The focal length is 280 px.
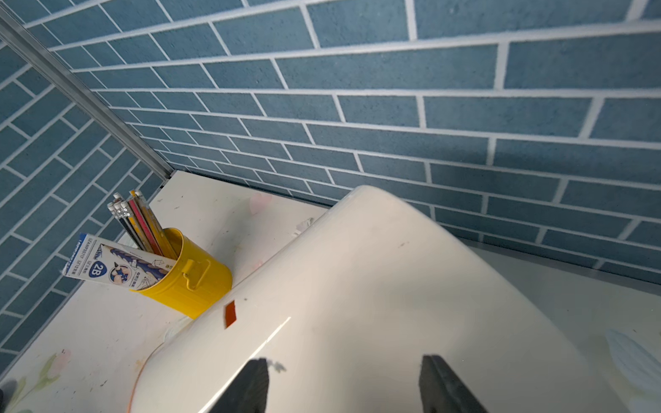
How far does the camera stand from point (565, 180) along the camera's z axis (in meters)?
0.26

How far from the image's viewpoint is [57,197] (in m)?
0.62

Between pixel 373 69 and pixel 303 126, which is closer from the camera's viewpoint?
pixel 373 69

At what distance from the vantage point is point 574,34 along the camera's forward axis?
0.571ft

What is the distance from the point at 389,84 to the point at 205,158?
488mm

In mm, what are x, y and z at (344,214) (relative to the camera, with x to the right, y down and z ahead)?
(8, 5, 163)

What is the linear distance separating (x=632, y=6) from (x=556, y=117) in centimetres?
7.5

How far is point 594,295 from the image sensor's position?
1.020ft

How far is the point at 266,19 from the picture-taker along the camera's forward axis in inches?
10.47

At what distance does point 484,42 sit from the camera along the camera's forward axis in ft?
0.65

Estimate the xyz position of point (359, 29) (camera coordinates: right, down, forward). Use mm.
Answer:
(24, -136, 233)

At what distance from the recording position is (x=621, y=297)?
0.990 ft

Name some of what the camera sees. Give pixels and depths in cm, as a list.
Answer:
- pencil box (120, 270): 36.5 cm
- yellow cup (194, 283): 40.7 cm
- chest (364, 272): 13.2 cm

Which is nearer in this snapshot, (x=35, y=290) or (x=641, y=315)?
(x=641, y=315)

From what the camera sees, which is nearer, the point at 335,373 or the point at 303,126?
the point at 335,373

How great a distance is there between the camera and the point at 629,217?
0.26 m

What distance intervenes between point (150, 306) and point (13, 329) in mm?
347

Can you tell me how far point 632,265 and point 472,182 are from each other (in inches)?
7.72
